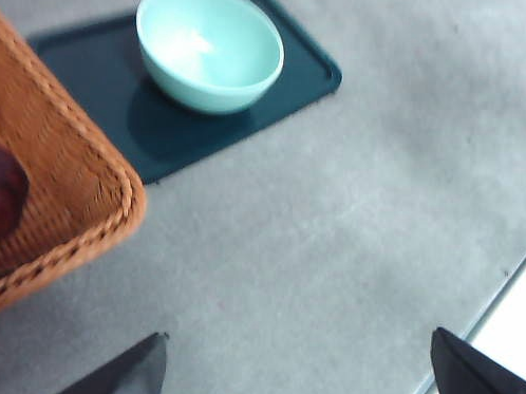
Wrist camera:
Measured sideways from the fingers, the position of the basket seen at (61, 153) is 16.2 centimeters to the left.
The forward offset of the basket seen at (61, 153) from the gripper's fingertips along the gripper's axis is 21.6 centimeters.
